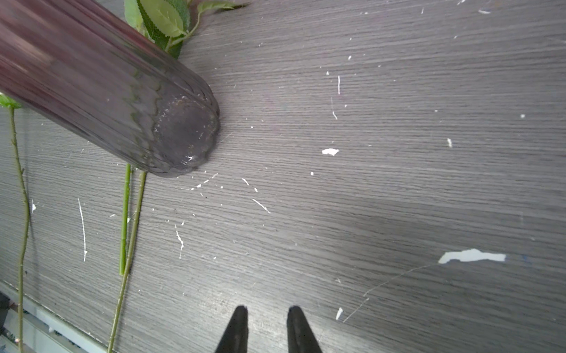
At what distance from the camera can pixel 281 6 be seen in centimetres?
24.8

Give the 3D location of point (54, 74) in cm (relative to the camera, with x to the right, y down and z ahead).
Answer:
(-14.1, -5.9, 13.8)

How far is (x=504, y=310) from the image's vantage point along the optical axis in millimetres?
143

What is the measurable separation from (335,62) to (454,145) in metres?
0.114

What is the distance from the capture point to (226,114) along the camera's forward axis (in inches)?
9.46

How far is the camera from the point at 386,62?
7.86 inches

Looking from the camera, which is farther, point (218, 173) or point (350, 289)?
point (218, 173)

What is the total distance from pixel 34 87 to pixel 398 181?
0.244 m

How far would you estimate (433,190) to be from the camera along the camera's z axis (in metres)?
0.168

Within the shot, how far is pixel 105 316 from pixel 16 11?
0.833ft

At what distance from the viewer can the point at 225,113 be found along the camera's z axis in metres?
0.241

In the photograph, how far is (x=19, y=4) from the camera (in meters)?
0.119

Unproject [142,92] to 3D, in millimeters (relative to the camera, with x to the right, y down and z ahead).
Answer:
(-113, -63, 181)

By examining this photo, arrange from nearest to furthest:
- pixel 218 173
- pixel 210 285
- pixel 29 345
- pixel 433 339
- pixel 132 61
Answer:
pixel 433 339, pixel 132 61, pixel 210 285, pixel 218 173, pixel 29 345

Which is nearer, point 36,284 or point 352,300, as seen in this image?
point 352,300

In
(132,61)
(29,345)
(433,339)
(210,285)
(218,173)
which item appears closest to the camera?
(433,339)

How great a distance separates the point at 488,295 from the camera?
0.482ft

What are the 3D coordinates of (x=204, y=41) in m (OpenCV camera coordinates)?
(-0.093, -0.148, 0.273)

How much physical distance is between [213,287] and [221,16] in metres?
0.277

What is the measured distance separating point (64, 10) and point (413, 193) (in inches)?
9.78

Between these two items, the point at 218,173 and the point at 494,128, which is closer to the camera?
the point at 494,128

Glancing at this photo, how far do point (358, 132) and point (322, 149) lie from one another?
0.103 feet

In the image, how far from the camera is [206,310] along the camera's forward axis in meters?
0.199
